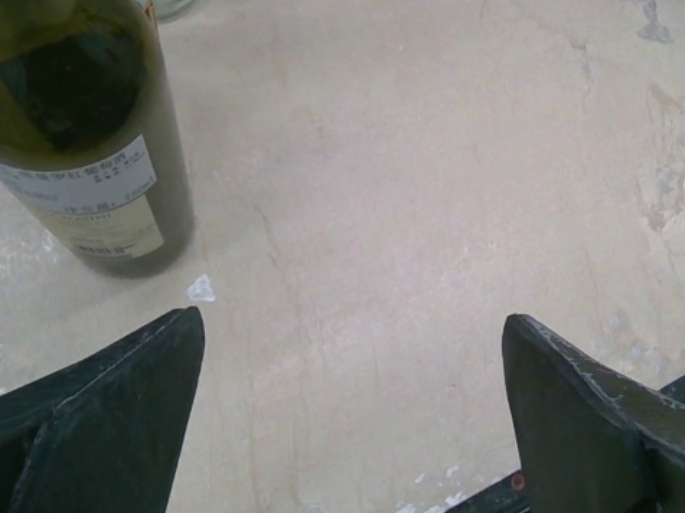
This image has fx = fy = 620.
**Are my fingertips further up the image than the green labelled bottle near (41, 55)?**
No.

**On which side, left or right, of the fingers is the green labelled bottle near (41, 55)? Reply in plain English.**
The green labelled bottle near (41, 55) lies to the gripper's left.

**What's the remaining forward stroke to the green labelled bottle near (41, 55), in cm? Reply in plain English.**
Along the tool axis, the green labelled bottle near (41, 55) sits beyond the tool tip by 7.5 centimetres.

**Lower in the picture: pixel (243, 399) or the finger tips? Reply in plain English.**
Pixel (243, 399) is lower in the picture.

